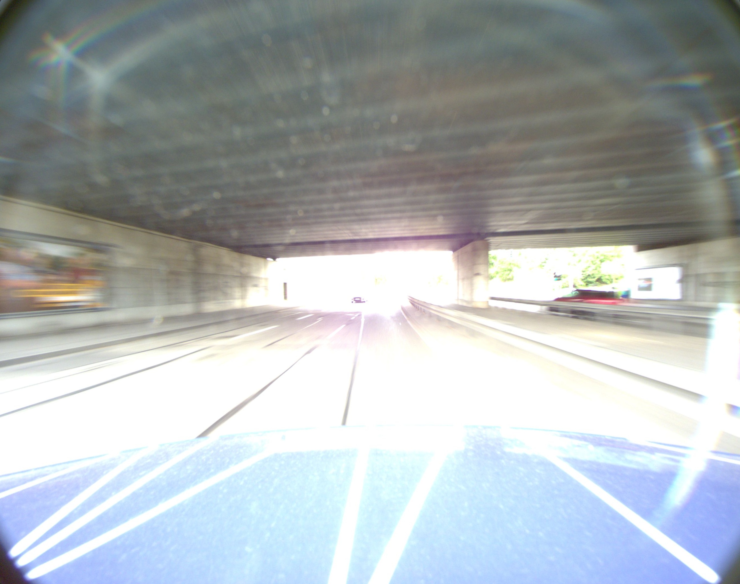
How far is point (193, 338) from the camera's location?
9.94 m

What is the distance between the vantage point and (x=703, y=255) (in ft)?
59.5

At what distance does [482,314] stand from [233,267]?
18743 millimetres

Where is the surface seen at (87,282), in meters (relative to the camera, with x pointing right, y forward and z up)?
(-11.89, 10.89, 0.54)

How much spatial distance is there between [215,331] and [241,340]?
3597 mm

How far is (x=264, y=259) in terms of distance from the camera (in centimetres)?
2598

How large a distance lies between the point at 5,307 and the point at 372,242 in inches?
669

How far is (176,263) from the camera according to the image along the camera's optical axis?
1537 cm

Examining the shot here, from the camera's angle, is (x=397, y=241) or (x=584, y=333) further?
(x=397, y=241)

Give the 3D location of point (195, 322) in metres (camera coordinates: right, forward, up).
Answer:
(-9.27, 13.67, -1.46)

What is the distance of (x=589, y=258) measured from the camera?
6639 cm

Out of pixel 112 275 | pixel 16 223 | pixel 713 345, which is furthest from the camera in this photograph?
pixel 112 275

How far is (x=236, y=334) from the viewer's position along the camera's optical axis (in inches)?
426

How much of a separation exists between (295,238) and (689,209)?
820 inches

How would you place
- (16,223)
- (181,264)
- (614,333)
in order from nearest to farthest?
(614,333) < (16,223) < (181,264)

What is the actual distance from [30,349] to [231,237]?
426 inches

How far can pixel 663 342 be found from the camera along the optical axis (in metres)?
6.78

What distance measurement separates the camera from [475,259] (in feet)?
59.5

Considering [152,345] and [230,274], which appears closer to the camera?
[152,345]

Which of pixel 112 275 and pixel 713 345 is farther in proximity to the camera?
pixel 112 275

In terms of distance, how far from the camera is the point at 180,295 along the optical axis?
15639 millimetres

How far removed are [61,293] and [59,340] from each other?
8.04ft

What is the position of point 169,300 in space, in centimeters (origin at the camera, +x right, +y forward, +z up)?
(-1159, 1493, -35)
